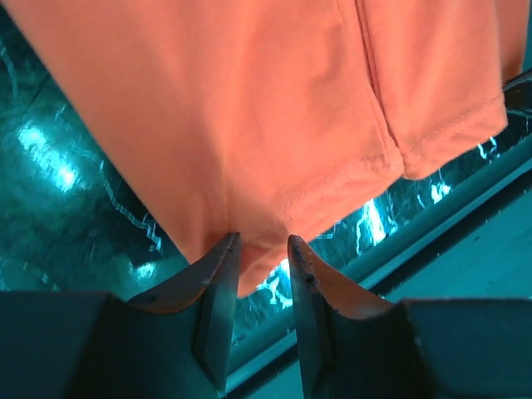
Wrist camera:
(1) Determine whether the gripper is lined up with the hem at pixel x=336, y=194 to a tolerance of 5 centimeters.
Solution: Yes
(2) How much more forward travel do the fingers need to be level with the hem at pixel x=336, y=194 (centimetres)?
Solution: 2.2 centimeters
